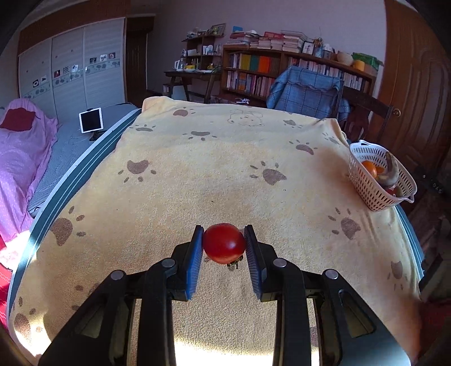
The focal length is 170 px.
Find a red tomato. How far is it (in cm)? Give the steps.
Pixel: (223, 243)
Edges: (215, 262), (232, 224)
Size in pixels = sqrt((232 - 215)^2 + (262 - 224)^2) = 42 px
Real size ≈ 2.8 cm
Distance from the camera = focal length * real size / size in pixels = 170 * 2.8 / 42 = 11.3 cm
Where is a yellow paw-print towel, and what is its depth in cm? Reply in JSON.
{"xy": [214, 168], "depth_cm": 29.2}
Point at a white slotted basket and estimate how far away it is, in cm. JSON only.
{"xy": [366, 180], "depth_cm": 23.8}
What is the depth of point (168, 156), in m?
0.30
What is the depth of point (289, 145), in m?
0.37
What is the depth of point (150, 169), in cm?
27.6
